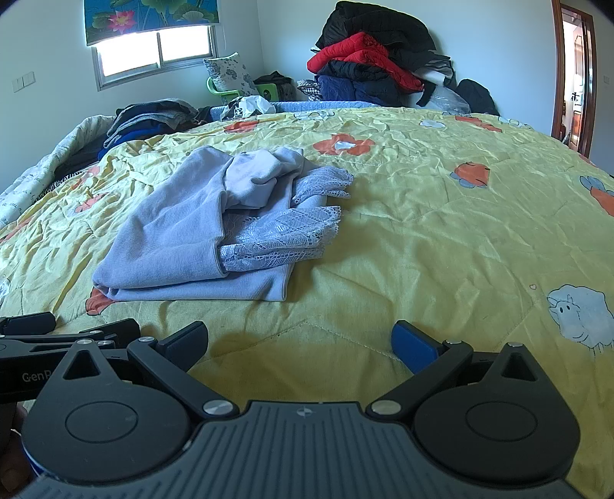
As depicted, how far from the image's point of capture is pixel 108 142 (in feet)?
2.224

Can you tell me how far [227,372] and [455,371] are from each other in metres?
0.109

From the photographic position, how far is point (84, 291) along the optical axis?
197 millimetres

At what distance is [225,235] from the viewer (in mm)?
200

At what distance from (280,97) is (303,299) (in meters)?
2.513

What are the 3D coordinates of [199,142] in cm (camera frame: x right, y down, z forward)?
(-20.6, -22.7, 50.8)

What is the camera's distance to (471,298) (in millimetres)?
152

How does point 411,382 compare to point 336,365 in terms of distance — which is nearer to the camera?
point 411,382

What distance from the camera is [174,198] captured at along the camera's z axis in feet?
0.884

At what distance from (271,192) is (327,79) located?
1523mm

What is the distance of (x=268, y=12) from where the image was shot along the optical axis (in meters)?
2.038

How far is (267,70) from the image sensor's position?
2.444 metres

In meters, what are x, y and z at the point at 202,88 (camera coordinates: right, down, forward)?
(-0.865, -1.444, 2.032)

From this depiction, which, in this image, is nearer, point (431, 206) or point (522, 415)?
point (522, 415)

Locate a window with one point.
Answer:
[153, 53]

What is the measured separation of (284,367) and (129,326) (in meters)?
0.086

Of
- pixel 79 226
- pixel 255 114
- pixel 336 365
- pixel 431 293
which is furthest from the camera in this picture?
pixel 255 114

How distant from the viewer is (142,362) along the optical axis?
6.9cm
